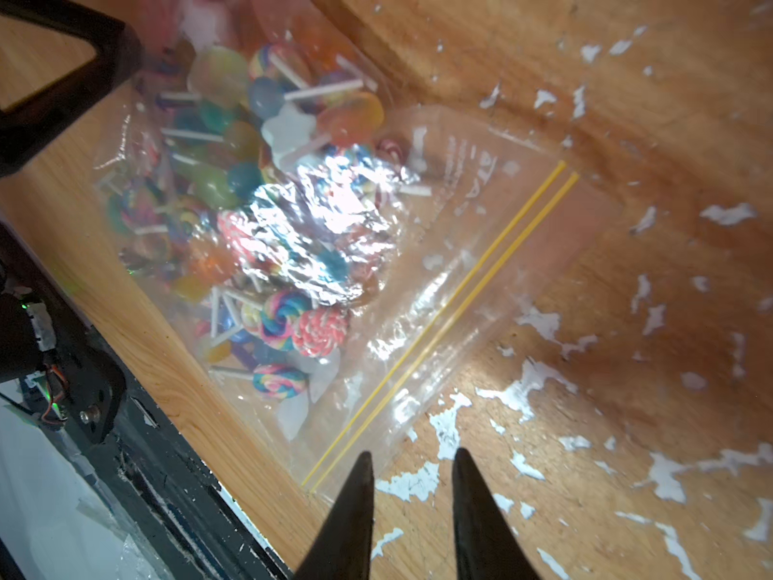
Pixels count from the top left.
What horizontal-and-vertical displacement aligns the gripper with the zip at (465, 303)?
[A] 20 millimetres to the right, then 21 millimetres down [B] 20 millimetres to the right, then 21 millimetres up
[B] 20 millimetres to the right, then 21 millimetres up
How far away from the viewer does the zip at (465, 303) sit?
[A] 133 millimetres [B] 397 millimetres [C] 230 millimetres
[A] 133 millimetres
